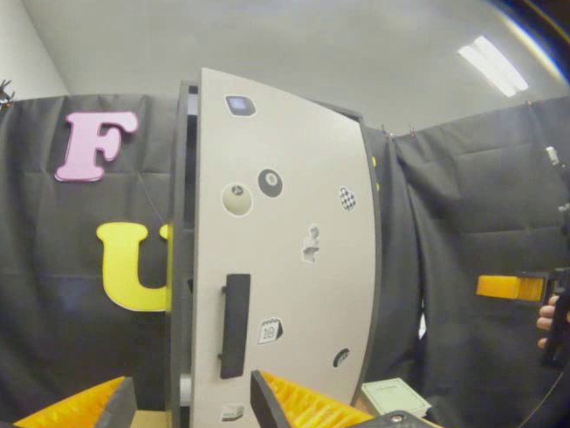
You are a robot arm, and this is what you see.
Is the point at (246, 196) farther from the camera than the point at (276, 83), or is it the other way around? the point at (276, 83)
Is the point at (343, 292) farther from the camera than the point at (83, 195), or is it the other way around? the point at (83, 195)
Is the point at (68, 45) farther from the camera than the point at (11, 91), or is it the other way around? the point at (68, 45)
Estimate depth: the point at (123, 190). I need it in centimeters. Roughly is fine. 87 centimeters
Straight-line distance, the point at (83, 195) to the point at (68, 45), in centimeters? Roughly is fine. 190 centimeters
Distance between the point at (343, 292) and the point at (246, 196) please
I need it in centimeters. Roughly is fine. 31 centimeters
